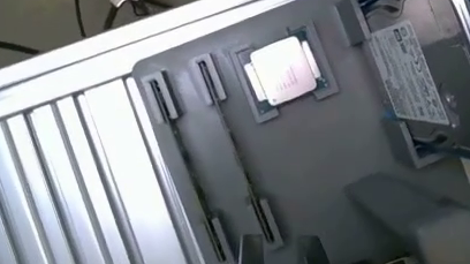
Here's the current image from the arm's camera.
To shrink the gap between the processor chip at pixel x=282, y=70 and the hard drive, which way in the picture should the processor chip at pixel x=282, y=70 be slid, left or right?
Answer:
right
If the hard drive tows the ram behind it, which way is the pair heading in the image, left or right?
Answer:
right
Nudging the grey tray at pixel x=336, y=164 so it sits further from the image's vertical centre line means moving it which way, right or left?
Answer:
right
